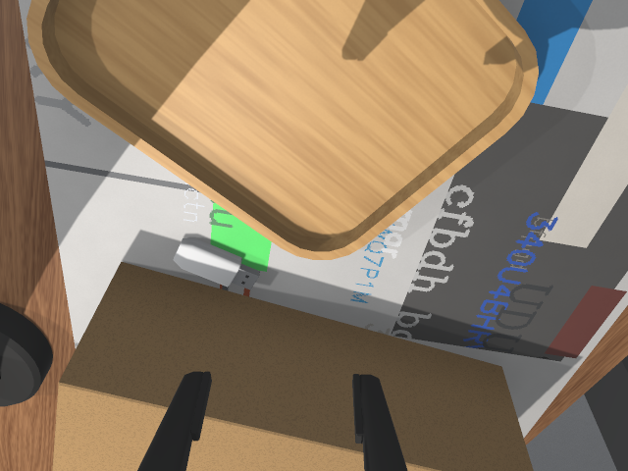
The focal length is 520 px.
the box at 268,387 camera range: 10.2 inches.
farther target (the tray at 295,99, the USB stick at 214,264): The USB stick.
camera range to pixel 131,349: 9.8 inches.
pixel 131,349 / the box at 268,387 distance: 2.7 inches.
